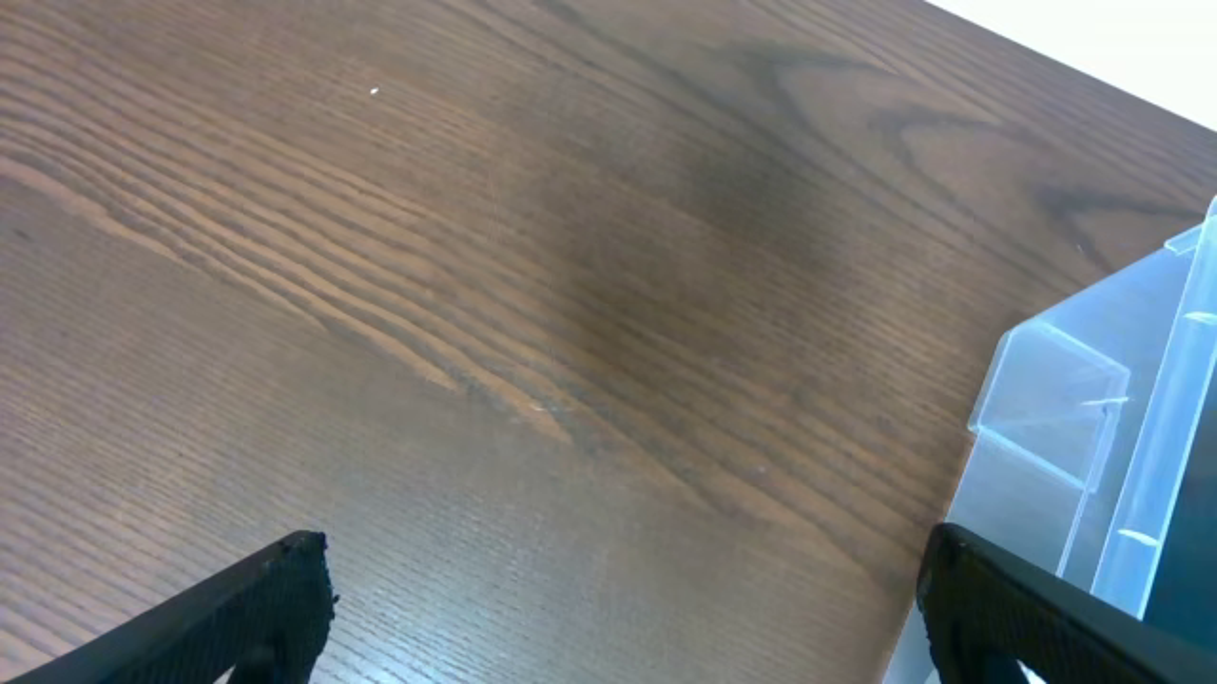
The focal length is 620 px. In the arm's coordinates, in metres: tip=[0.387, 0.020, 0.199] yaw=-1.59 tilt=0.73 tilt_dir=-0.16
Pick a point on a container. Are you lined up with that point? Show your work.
Container: pixel (1084, 420)
Spot straight below the gripper: (555, 526)
Offset right in the image ≈ 0.284 m
Offset up in the image ≈ 0.056 m
Image right, in the arm's axes = (cos(yaw), sin(yaw)) = (cos(-1.59), sin(-1.59)) = (-0.019, -1.000)
Image up, in the arm's axes = (-sin(yaw), cos(yaw)) = (1.000, -0.019)
Move = offset right × image right + offset up × image up = 0.284 × (-0.019, -1.000) + 0.056 × (1.000, -0.019) = (0.051, -0.285) m
New position = tip + move = (0.387, 0.020) + (0.051, -0.285) = (0.438, -0.265) m
Distance to move = √(0.051² + (-0.285)²) = 0.290 m
Lined up (within 0.02 m)? 0.290 ≥ 0.02, so no
